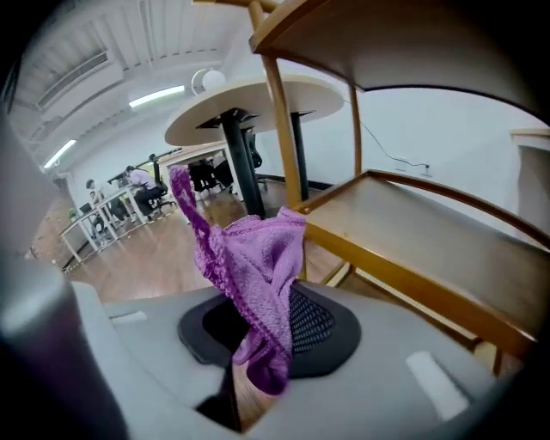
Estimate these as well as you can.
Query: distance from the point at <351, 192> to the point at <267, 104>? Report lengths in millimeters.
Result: Close to 418 millimeters.
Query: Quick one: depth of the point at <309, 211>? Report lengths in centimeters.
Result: It's about 18.6 centimeters away.
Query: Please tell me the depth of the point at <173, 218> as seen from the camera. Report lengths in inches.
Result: The depth is 66.7 inches.
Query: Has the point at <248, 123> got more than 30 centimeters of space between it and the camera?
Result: Yes
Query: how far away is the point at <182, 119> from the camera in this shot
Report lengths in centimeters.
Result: 28.9 centimeters from the camera.
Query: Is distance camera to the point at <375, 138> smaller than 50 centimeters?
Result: No
